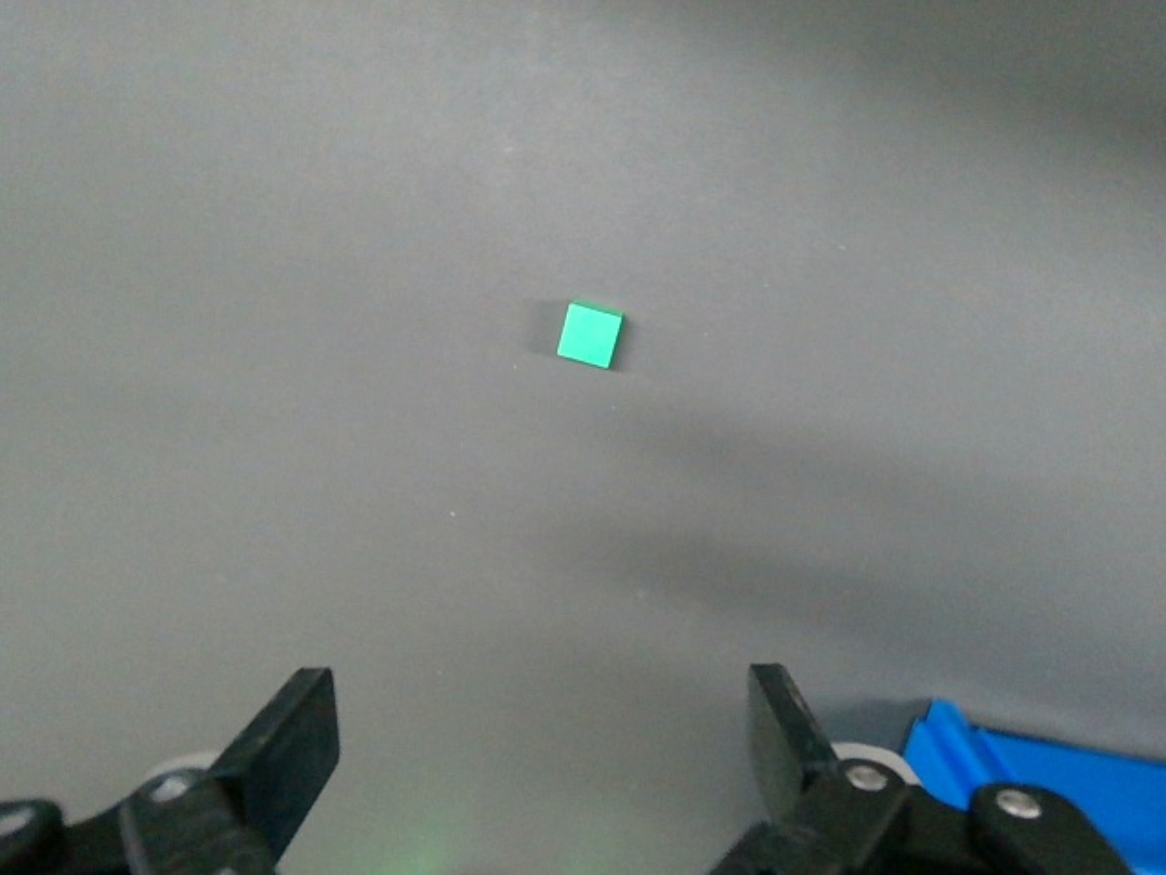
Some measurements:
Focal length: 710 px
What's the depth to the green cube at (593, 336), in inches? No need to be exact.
around 19 inches
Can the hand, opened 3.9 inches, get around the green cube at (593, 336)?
yep
